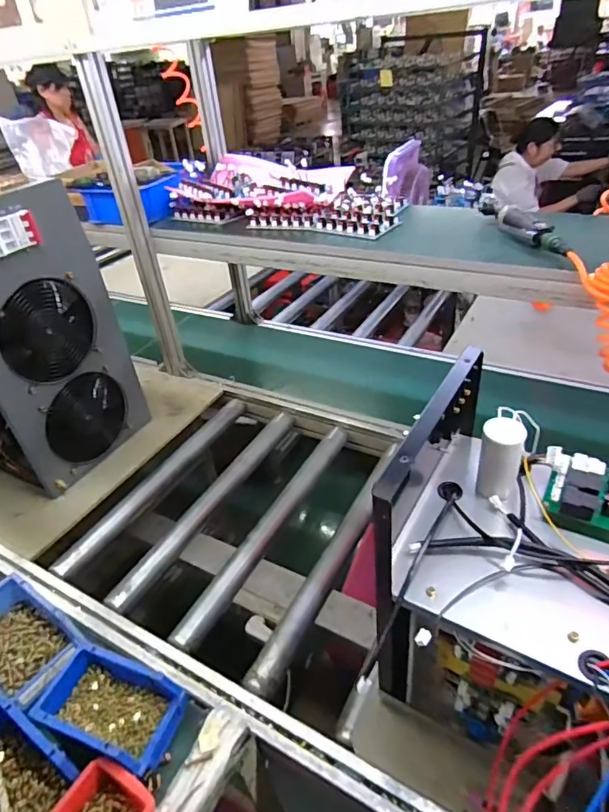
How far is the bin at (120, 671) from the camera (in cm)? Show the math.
Edges: (53, 679), (172, 741)
Actual size parallel to the image plane ≈ 17.4 cm
Size in pixels = √((172 − 53)² + (741 − 679)²) = 134 px
Focal length ≈ 500 px
Distance from the camera = focal length × actual size ÷ size in pixels = 500 × 17.4 ÷ 134 = 64.9 cm
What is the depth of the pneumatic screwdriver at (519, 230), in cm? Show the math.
Edges: (479, 206), (569, 249)
Actual size parallel to the image plane ≈ 18.5 cm
Size in pixels = √((569 − 479)² + (249 − 206)²) = 100 px
Distance from the camera = focal length × actual size ÷ size in pixels = 500 × 18.5 ÷ 100 = 92.5 cm
